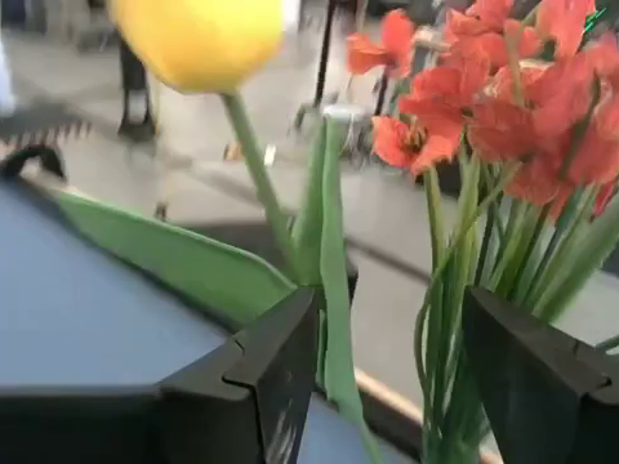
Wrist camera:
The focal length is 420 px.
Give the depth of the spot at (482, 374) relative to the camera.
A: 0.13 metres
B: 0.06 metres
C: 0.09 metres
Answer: C
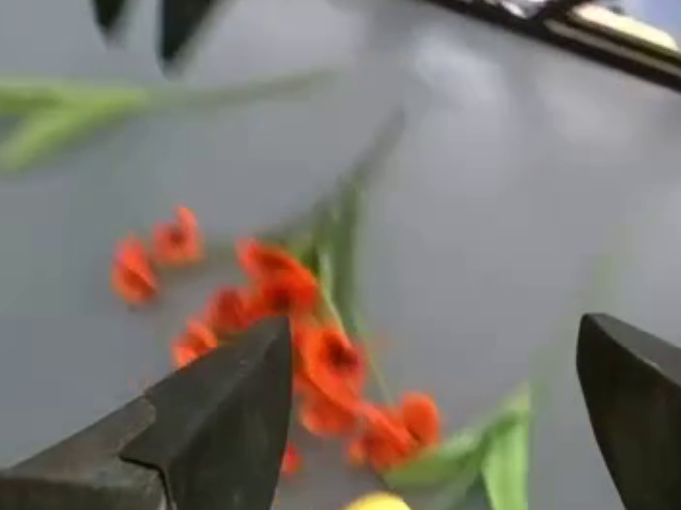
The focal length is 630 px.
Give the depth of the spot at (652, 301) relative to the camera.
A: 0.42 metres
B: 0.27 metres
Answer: A
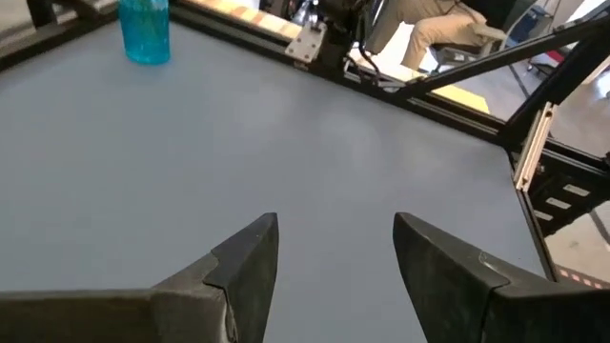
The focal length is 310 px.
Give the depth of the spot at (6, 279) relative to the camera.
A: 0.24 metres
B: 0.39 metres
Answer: A
